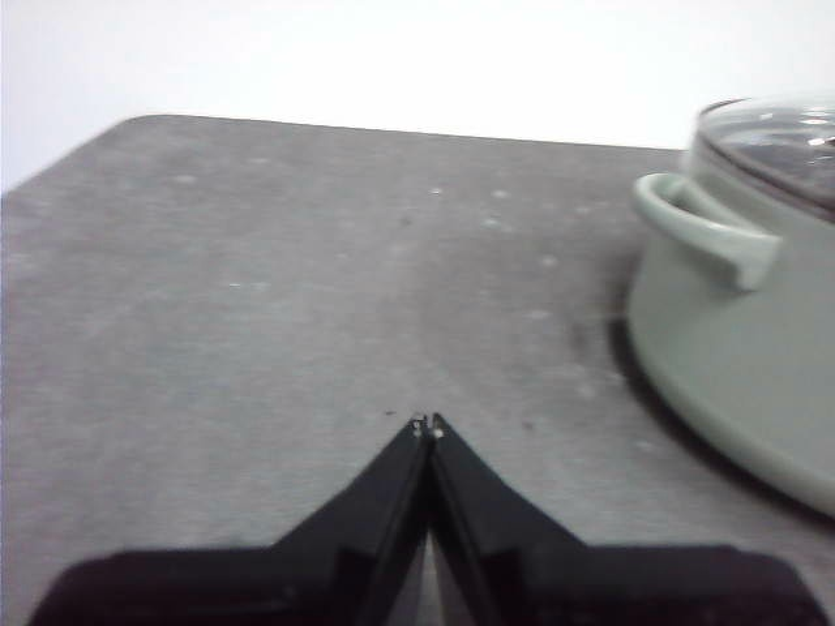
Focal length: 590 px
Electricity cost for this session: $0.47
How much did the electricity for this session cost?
$0.47
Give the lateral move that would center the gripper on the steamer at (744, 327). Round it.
Right: 13 centimeters
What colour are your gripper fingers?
My gripper fingers are black.
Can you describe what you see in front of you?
I see a grey, speckled surface with a pale green, lidded pot on the right, partly out of view. My dark gripper fingers are at the bottom of the view, and the background behind the surface is plain white.
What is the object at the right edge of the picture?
A pot with a clear lid
